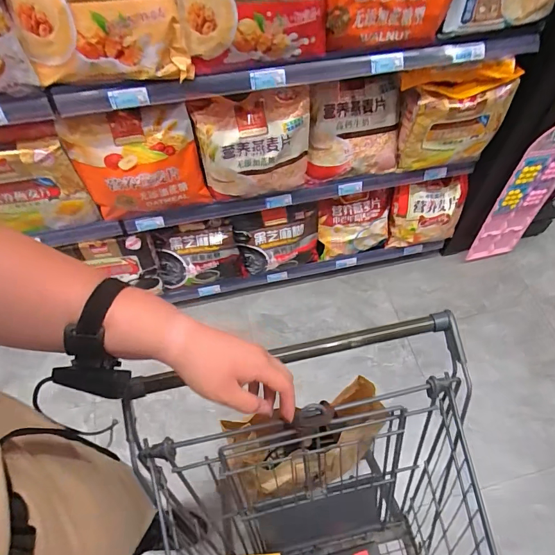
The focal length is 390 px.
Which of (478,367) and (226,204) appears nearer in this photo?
(226,204)

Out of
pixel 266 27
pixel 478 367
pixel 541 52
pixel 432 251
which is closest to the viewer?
pixel 266 27

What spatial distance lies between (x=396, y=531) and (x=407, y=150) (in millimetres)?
1033

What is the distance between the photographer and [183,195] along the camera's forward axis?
1.131 metres

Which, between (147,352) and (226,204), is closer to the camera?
(147,352)

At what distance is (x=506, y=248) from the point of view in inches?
63.31

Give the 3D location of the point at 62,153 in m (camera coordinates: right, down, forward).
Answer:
(-0.537, -0.306, 1.026)

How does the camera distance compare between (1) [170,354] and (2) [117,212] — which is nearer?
(1) [170,354]

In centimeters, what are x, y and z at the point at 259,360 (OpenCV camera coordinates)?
(-1.8, 8.8, 40.3)

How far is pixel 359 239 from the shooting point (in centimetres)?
148.2

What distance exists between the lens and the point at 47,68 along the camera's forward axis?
862mm

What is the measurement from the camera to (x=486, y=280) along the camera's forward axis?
1590 mm

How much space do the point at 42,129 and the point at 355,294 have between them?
1.150 meters

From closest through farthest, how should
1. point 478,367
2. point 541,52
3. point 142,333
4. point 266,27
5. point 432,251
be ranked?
point 142,333 < point 266,27 < point 541,52 < point 478,367 < point 432,251

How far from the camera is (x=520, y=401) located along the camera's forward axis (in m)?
1.300

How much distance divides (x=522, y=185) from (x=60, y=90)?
1.387 m

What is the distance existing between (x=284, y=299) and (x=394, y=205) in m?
0.574

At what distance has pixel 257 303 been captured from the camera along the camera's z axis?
1615mm

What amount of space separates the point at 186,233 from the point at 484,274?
1220 millimetres

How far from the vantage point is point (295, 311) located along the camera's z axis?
1.599 m

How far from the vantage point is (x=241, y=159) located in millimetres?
1085

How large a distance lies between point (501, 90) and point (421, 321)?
819 millimetres

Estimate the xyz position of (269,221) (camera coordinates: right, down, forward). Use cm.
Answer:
(-2.5, -18.8, 134.2)
